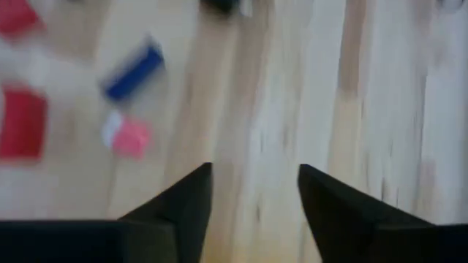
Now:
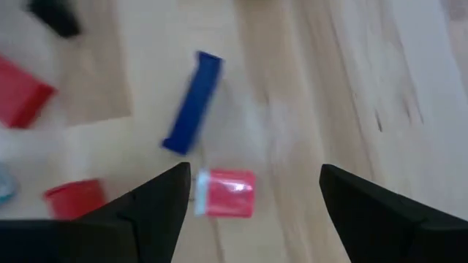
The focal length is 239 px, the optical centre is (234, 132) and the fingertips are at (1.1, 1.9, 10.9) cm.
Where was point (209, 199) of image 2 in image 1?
[116, 136]
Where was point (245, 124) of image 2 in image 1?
[167, 102]
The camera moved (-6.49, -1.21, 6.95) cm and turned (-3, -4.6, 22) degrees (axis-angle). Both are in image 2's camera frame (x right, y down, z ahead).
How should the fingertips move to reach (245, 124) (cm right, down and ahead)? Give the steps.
In image 1: (167, 102)
Lens distortion: small
With the camera's turn undone = (167, 102) rotated by (3, 4.6, -22) degrees = (178, 114)
Disparity in x = 178 - 245 = -67 px
Pixels from centre = 178 - 234 = -56 px
Depth = (focal length · move right - pixels from centre · move ahead) / disparity = (239 · (-6.49) - (-56) · 6.95) / (-67) = (-1551.11 - (-389.2)) / (-67) = -1161.91 / (-67) = 17.3 cm
Right of the camera = (x - centre x) · depth / focal length = (245 - 234) · 17.3 / 239 = 0.8 cm
Down from the camera = (y - centre y) · depth / focal length = (124 - 132) · 17.3 / 239 = -0.6 cm
Offset = (right, down, depth) - fingertips = (0.8, -0.6, 17.3) - (1.1, 1.9, 10.9) = (-0.3, -2.5, 6.4) cm
Between the fingers? no
